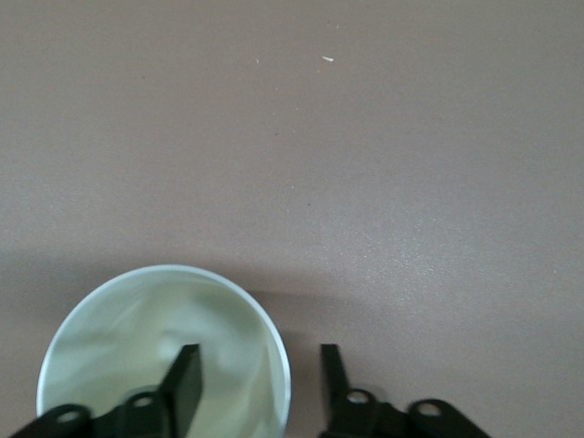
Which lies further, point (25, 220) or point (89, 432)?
point (25, 220)

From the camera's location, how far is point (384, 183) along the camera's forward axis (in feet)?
0.677

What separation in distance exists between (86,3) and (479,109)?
231 millimetres

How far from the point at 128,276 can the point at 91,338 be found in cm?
3.2

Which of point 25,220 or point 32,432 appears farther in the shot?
point 25,220

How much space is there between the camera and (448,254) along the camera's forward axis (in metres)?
0.201

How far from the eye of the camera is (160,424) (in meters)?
0.101

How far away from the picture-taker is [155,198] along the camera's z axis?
0.206 metres

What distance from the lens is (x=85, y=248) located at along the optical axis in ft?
0.666

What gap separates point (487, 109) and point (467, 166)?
34 millimetres

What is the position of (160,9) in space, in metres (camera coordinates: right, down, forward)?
(-0.076, -0.121, 0.222)

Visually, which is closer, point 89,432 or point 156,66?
point 89,432

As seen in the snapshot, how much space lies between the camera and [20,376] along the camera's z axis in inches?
7.65

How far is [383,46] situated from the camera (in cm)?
21.7

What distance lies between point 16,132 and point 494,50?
10.61 inches

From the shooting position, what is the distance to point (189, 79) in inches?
8.49

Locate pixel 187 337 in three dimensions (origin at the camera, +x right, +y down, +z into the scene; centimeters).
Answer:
(-5.1, 5.9, 19.1)

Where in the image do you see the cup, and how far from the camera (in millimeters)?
[121,329], 157 millimeters
